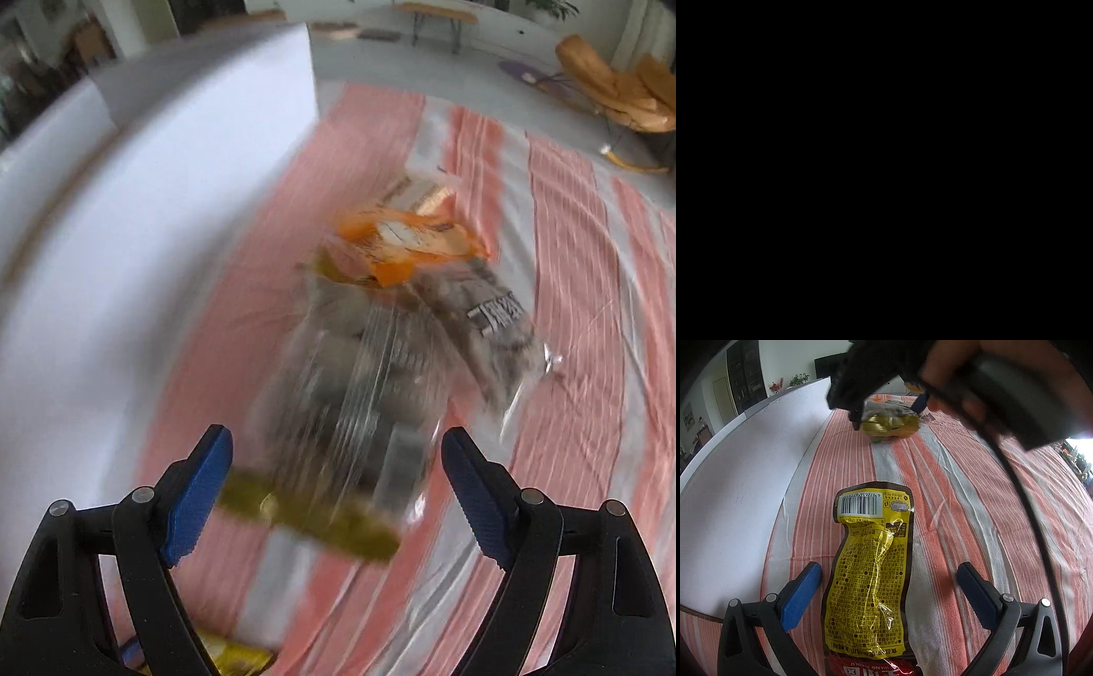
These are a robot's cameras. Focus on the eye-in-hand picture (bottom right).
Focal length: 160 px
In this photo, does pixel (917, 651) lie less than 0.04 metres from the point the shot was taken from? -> Nope
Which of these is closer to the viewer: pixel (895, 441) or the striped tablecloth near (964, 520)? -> The striped tablecloth near (964, 520)
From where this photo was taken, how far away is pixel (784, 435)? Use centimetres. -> Approx. 14 centimetres
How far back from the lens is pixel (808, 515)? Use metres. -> Approx. 0.14 metres
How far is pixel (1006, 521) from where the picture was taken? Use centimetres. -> Approx. 13 centimetres
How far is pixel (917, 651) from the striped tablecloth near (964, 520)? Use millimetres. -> Approx. 113 millimetres
